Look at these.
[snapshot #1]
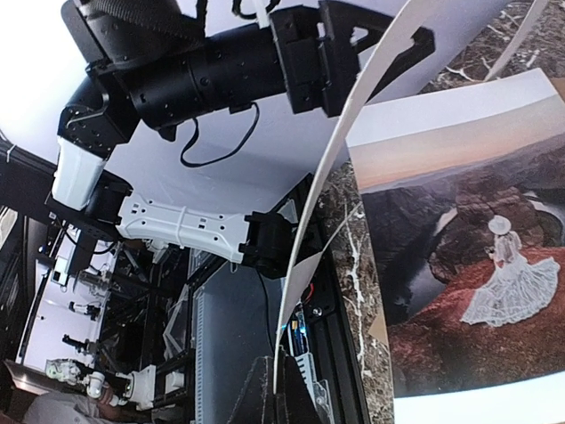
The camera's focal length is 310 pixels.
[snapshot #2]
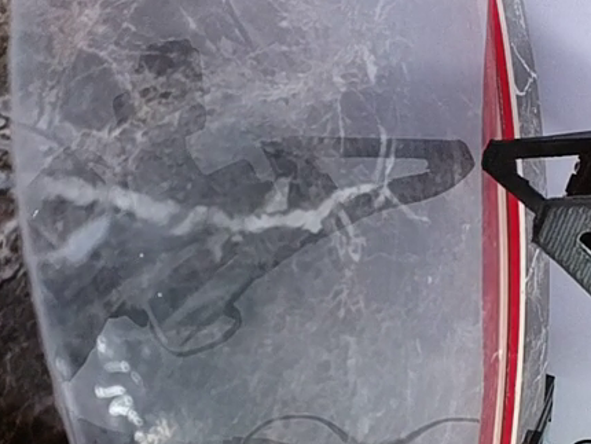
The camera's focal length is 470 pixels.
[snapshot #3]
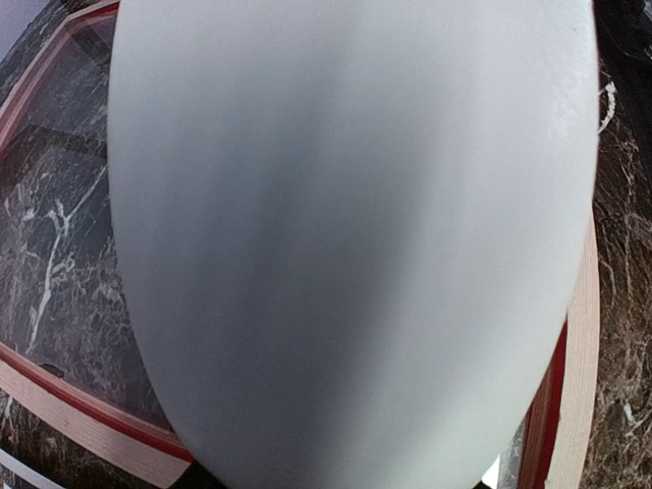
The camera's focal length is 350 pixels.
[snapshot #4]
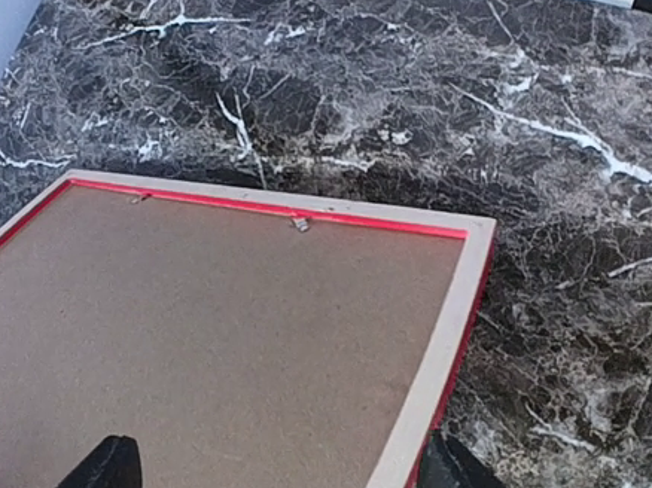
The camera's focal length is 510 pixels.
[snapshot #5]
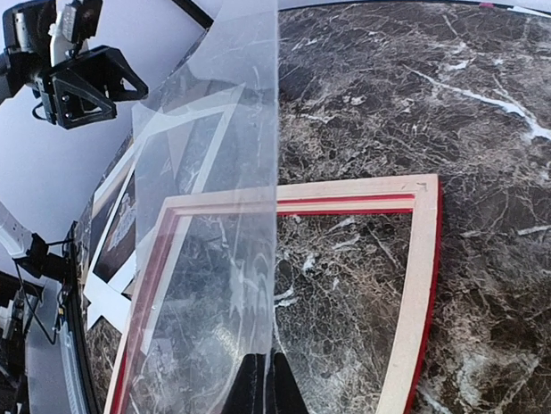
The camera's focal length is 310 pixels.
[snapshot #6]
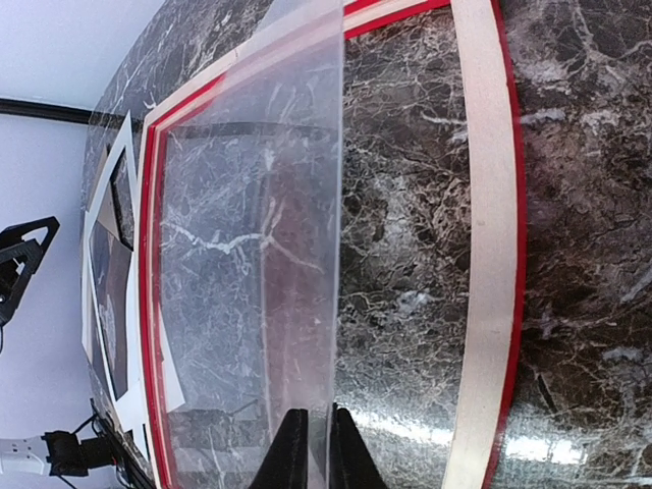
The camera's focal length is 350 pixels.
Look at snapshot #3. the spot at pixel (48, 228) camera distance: 0.176 metres
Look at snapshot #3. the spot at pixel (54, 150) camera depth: 0.201 metres
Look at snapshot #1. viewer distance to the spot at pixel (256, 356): 0.539 metres
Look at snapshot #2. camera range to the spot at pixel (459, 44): 0.255 metres
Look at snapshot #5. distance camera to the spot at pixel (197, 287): 0.300 metres
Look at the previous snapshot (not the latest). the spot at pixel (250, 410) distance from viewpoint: 0.061 metres
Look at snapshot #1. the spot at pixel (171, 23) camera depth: 0.149 metres
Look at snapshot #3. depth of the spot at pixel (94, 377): 0.139 metres
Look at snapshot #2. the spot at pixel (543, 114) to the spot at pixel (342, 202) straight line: 0.497 metres
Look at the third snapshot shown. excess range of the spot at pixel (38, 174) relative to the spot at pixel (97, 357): 0.054 metres
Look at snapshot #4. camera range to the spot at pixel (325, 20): 0.453 metres
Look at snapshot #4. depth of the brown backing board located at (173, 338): 0.291 metres
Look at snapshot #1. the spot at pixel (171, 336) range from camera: 1.364 metres
